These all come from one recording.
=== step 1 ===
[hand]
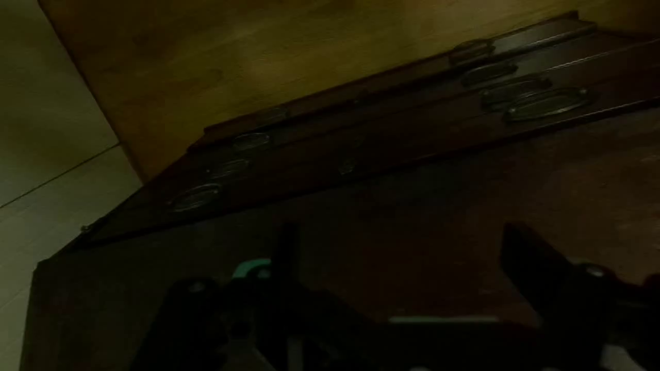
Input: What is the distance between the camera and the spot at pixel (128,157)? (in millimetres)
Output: 1436 mm
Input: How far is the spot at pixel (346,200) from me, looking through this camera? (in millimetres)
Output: 454 mm
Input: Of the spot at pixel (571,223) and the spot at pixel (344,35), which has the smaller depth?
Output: The spot at pixel (571,223)
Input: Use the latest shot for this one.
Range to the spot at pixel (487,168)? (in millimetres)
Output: 414 mm
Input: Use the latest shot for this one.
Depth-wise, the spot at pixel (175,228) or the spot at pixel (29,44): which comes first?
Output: The spot at pixel (175,228)
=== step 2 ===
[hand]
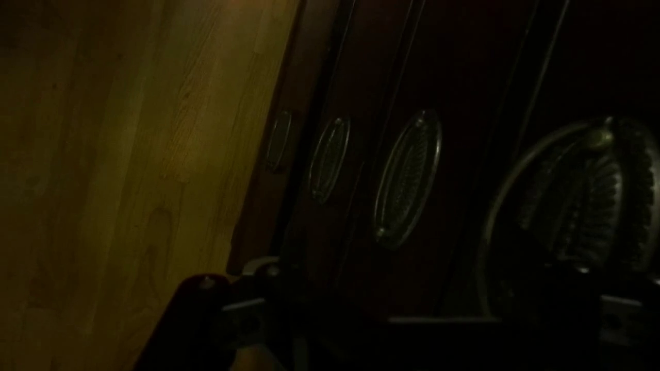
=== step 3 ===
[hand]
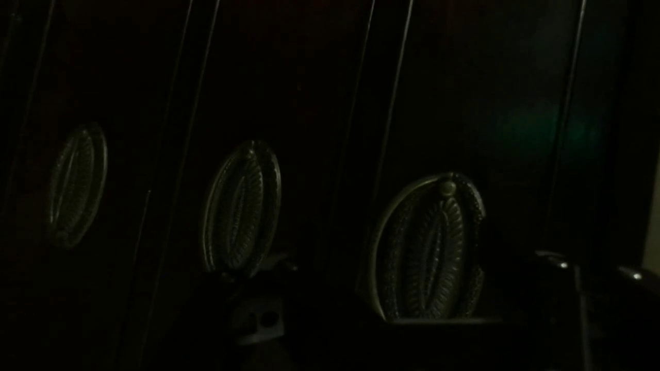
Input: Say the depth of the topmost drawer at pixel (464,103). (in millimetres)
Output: 224 mm
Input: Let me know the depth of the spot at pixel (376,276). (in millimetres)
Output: 223 mm
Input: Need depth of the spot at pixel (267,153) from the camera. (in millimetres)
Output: 262 mm
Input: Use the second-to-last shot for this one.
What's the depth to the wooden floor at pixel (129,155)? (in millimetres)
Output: 752 mm
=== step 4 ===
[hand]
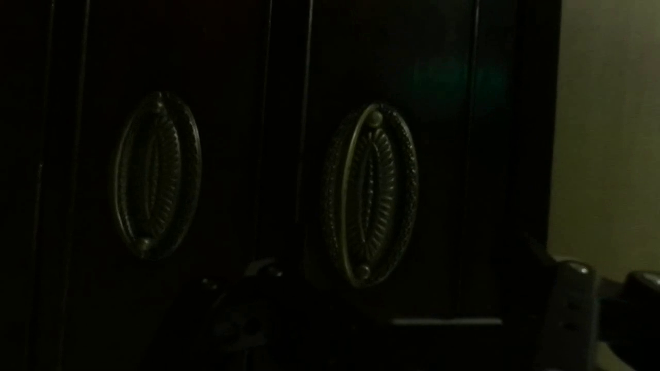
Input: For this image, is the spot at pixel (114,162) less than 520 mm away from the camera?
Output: Yes
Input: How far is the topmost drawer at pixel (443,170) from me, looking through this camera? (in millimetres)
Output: 215 mm
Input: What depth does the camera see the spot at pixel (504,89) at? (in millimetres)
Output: 212 mm
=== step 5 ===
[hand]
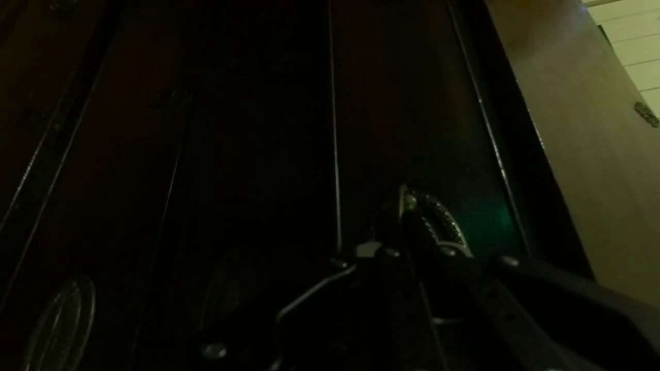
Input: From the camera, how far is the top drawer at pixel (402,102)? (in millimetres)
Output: 328 mm
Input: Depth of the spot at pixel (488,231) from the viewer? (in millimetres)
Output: 253 mm
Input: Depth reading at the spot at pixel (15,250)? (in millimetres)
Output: 361 mm
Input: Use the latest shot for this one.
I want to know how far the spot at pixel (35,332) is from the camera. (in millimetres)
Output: 310 mm
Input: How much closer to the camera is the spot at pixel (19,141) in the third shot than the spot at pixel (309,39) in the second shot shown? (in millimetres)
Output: 249 mm
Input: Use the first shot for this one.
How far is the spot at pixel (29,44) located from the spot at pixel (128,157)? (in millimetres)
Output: 454 mm
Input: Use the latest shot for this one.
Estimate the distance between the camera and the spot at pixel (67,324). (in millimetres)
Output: 306 mm
